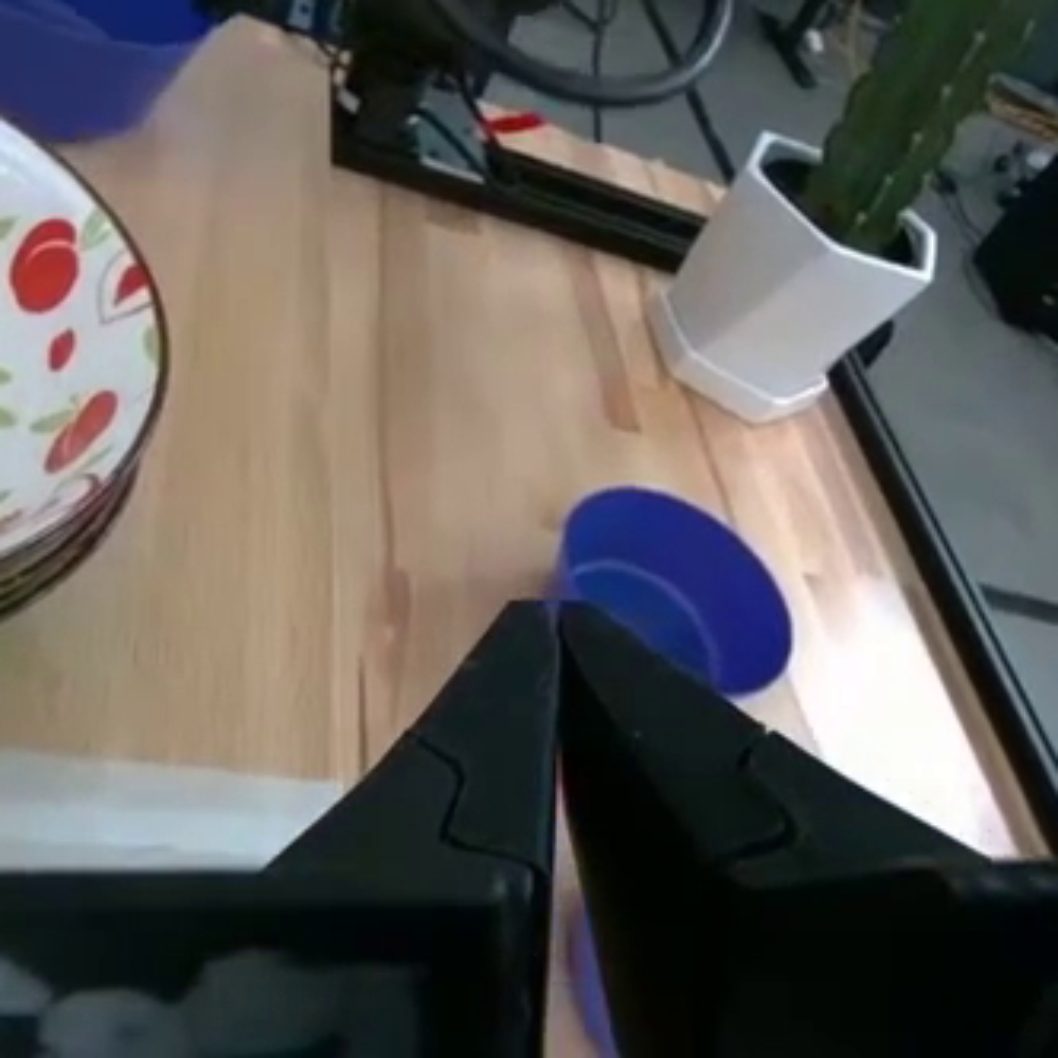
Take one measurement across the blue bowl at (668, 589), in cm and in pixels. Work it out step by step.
Real size ≈ 12.2 cm
Edges: (568, 513), (790, 650)
Size in pixels = √((790 − 568)² + (650 − 513)²) = 261 px
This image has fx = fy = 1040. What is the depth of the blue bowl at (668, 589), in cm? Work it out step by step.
Distance = focal length × real size ÷ size in pixels = 1040 × 12.2 ÷ 261 = 48.6 cm
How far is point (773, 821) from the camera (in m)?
0.062
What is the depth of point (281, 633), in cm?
24.7
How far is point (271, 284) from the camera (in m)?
0.338
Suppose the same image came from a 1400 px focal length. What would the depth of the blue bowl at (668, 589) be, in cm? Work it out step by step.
Distance = focal length × real size ÷ size in pixels = 1400 × 12.2 ÷ 261 = 65.4 cm
